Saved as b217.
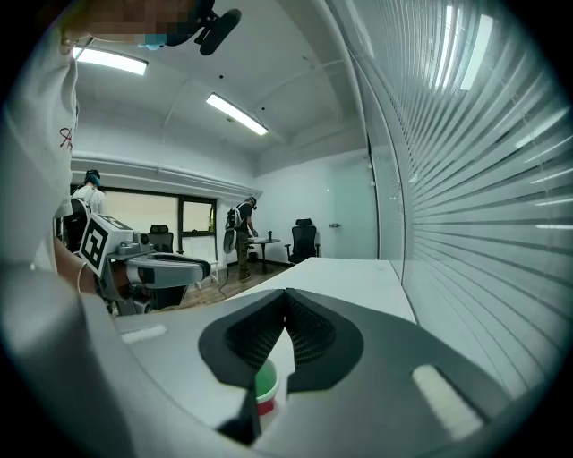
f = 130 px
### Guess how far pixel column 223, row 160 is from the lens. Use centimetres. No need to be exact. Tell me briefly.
Roughly 315 cm.

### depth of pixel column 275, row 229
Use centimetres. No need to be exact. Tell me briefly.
About 351 cm.

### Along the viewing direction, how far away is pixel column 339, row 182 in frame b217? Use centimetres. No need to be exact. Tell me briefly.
The camera is 258 cm from pixel column 339, row 182 in frame b217.

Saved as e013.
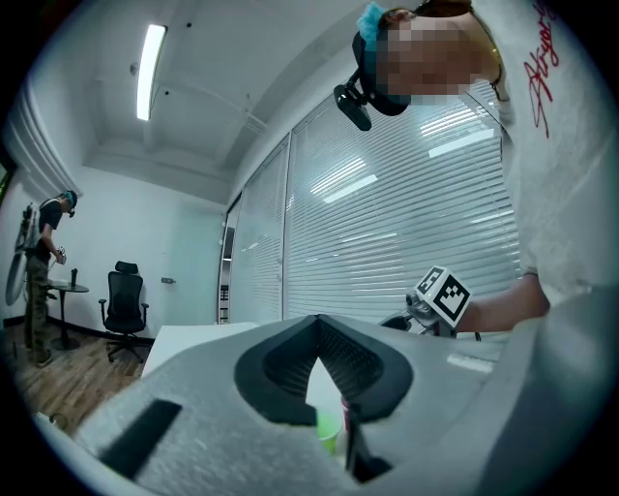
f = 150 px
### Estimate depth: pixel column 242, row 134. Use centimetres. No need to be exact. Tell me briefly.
I'd estimate 206 cm.

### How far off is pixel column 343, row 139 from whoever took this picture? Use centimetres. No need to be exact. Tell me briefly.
Estimated at 70 cm.

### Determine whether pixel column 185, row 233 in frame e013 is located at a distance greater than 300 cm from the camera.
no

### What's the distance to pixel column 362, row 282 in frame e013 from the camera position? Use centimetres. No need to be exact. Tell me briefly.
Somewhere near 50 cm.

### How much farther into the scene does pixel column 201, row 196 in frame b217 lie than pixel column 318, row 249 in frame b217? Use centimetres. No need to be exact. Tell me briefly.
54 cm, approximately.

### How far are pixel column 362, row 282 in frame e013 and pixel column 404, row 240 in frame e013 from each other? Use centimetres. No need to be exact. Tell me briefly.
21 cm

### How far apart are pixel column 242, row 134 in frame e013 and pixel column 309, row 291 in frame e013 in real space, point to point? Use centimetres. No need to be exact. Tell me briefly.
Just about 290 cm.

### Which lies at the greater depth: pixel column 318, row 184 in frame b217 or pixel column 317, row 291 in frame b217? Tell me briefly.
Pixel column 318, row 184 in frame b217, I'd say.

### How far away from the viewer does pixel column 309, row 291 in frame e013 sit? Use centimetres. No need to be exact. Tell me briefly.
Depth: 66 cm.

